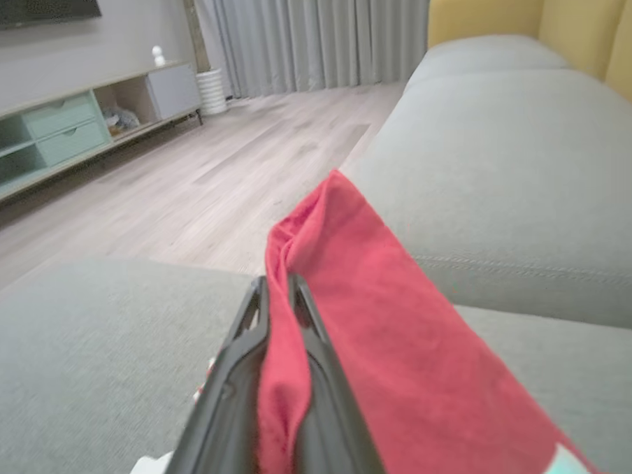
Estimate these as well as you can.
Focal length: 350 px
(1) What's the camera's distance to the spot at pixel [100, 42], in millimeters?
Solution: Looks like 2235mm.
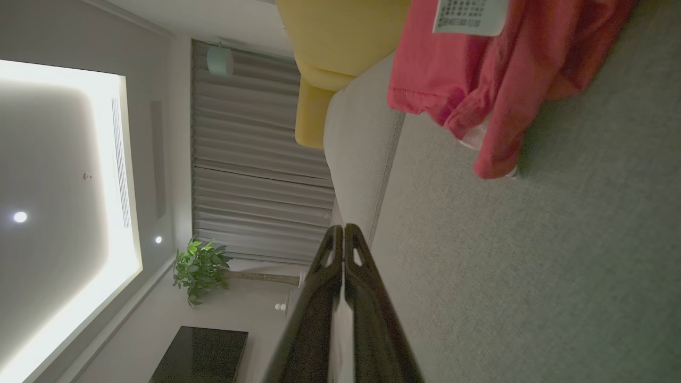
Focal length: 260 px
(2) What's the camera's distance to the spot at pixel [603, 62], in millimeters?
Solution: Looks like 111mm.
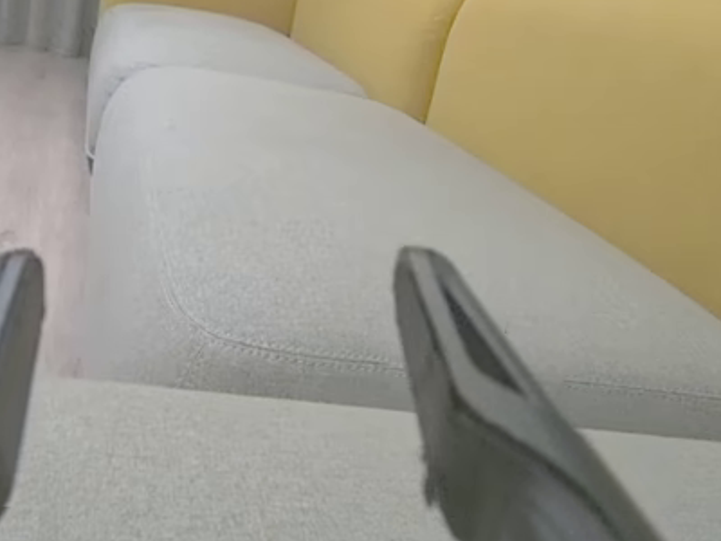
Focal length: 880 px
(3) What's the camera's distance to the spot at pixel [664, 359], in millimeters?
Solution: Looks like 733mm.
